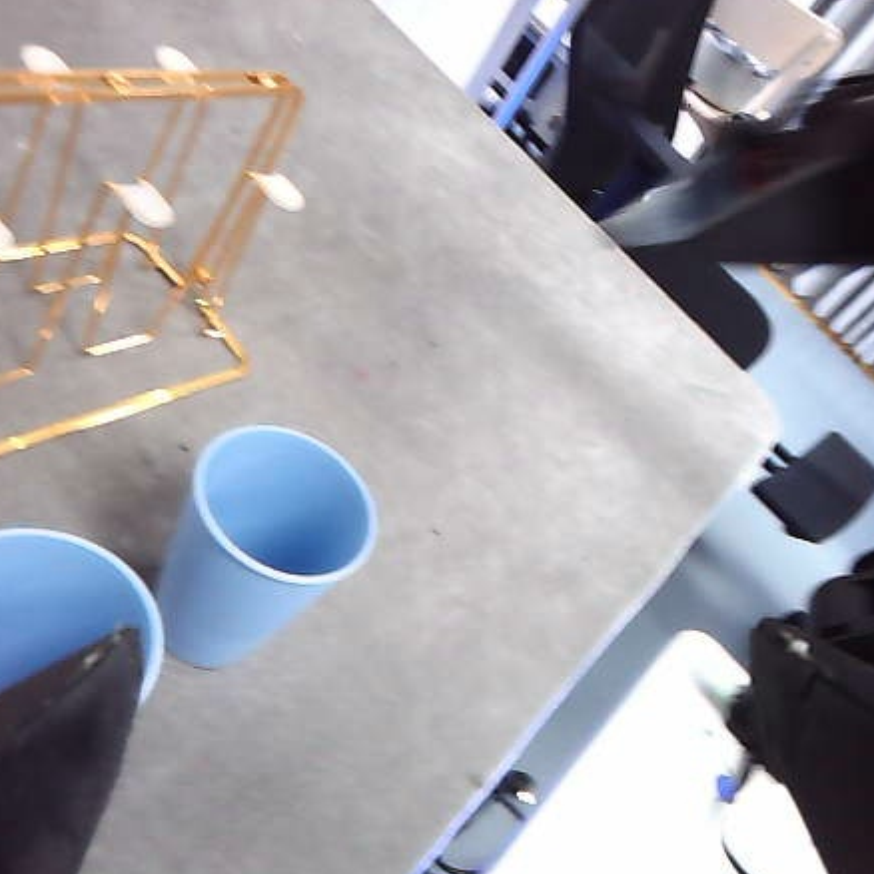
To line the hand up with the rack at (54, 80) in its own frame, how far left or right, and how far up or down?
17.1 centimeters to the left; 9.2 centimeters up.

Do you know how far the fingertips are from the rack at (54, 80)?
37.2 centimeters.

